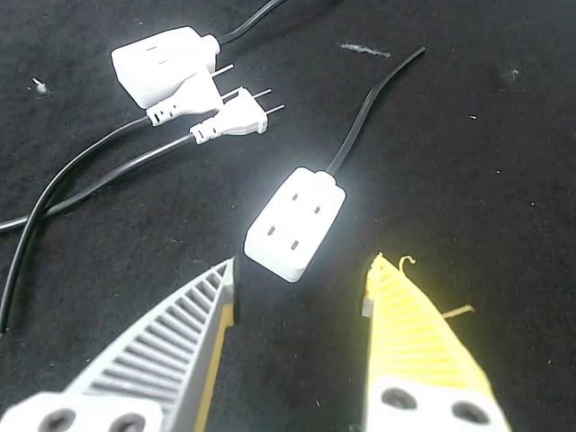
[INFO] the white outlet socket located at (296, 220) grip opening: 3.0 centimeters
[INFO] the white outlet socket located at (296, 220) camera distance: 18.0 centimeters
